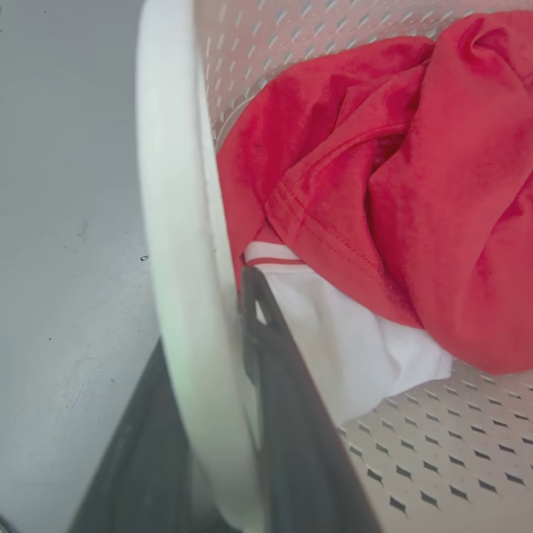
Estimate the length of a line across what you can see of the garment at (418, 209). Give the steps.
Actual span ≈ 16.5 cm
Edge pixels: (378, 42), (453, 355)
Span in pixels = √((453 − 378)² + (355 − 42)²) = 322 px
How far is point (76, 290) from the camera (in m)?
0.203
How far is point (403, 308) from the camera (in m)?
0.177
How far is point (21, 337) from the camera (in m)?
0.197
